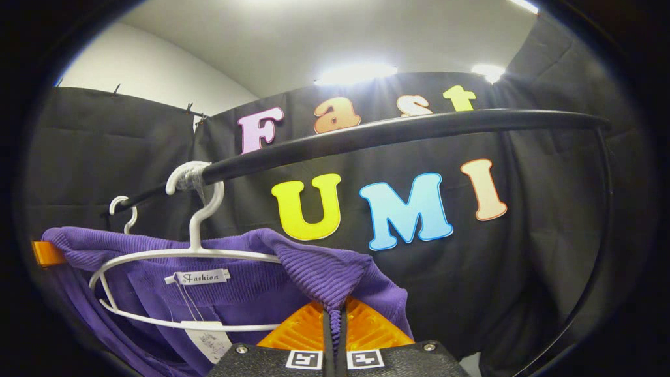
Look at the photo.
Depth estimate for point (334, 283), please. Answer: around 12.1 cm
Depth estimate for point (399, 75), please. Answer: around 100.9 cm
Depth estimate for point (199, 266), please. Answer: around 15.7 cm
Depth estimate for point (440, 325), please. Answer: around 64.8 cm
